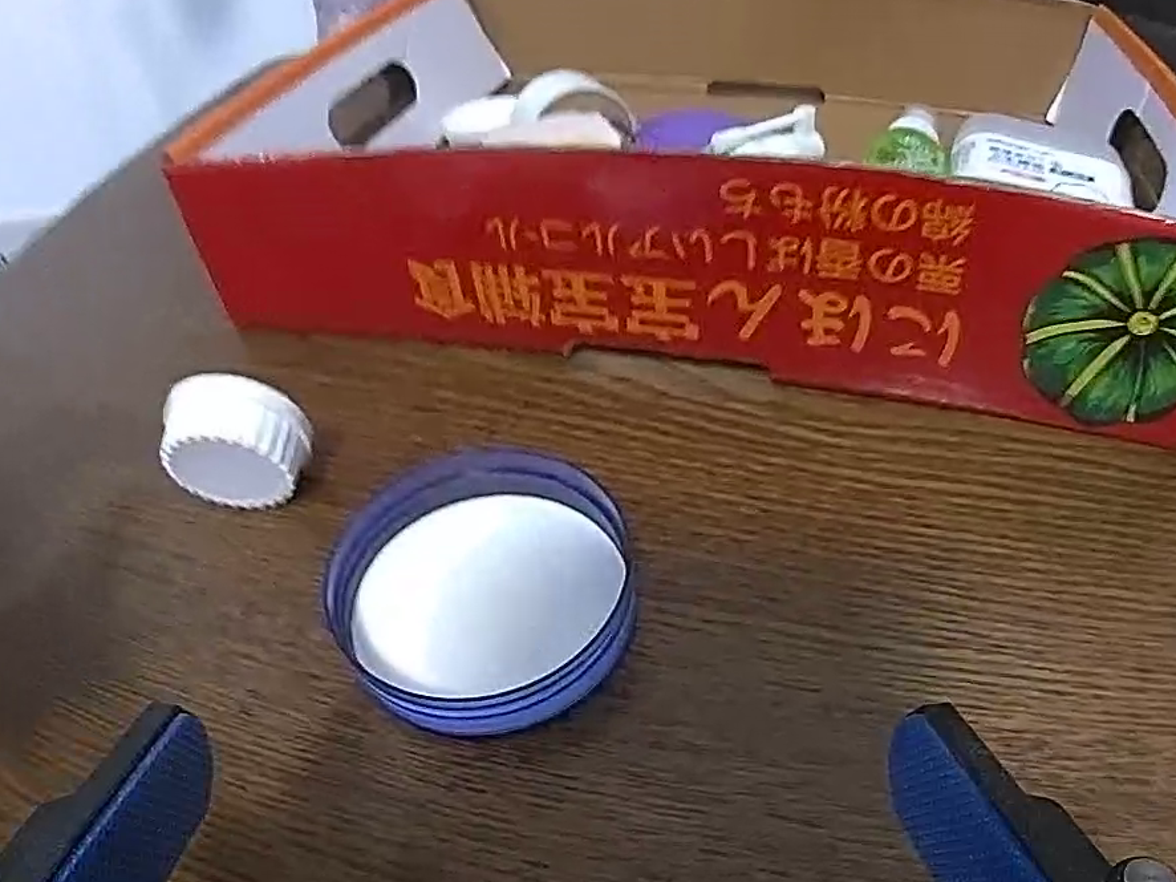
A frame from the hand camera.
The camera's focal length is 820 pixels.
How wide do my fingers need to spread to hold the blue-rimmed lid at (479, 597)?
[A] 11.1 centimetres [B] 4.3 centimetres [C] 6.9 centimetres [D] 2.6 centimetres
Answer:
C
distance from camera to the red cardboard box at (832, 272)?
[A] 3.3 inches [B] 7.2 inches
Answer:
B
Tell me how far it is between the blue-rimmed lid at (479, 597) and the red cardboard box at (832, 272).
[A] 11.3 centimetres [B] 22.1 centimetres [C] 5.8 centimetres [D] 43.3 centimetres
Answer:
A
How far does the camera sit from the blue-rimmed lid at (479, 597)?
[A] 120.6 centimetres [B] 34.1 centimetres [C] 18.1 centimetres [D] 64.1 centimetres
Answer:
C
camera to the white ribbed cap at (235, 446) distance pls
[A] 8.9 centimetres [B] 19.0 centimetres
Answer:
B
